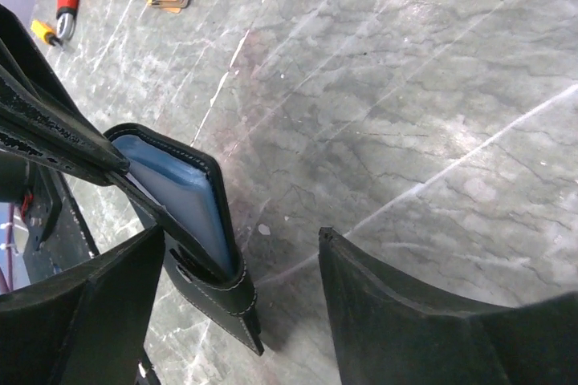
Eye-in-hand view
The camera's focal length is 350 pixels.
For the fingers to line up with the card holder near (217, 288), the hand should shift 0.8 centimetres to the left.
From the lens, the card holder near (217, 288) is about 13.3 centimetres away.
